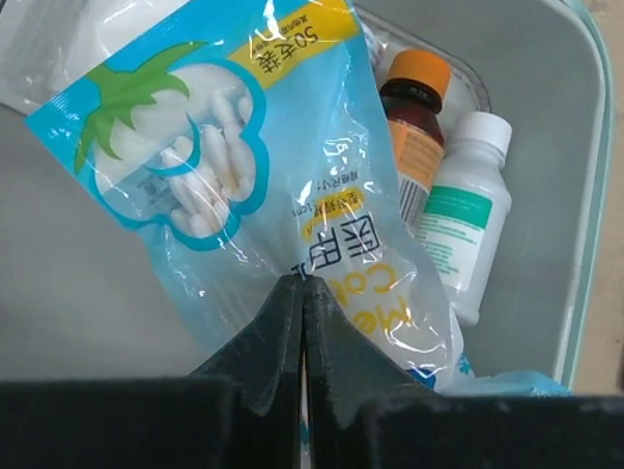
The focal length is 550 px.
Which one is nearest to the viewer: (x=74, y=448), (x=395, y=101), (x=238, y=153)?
(x=74, y=448)

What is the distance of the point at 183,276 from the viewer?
0.15m

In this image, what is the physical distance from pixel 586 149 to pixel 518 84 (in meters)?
0.06

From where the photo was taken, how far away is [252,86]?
0.15 metres

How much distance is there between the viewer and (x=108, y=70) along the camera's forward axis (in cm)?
15.0

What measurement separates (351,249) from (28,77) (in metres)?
0.14

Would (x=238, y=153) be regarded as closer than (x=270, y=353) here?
No

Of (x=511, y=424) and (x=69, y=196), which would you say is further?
(x=69, y=196)

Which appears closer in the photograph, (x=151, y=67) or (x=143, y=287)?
(x=151, y=67)

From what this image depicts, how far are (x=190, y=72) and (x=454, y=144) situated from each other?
157mm

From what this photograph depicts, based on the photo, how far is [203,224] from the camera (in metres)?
0.15

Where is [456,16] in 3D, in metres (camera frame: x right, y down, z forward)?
(0.068, -0.103, 0.257)

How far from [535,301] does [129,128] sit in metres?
0.19

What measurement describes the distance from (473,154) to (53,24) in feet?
0.62

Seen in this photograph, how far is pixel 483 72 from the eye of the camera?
29.4cm

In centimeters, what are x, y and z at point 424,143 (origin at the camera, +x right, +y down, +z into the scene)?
(4.9, -3.9, 23.7)

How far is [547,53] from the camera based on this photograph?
0.26 m

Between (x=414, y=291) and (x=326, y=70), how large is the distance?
65 millimetres

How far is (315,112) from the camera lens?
0.15m

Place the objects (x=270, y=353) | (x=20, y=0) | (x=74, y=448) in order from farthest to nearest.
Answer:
1. (x=20, y=0)
2. (x=270, y=353)
3. (x=74, y=448)

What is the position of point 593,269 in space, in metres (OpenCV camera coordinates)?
(0.120, 0.015, 0.235)

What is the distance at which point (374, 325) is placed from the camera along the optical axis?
0.15 meters

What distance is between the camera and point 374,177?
0.15 m
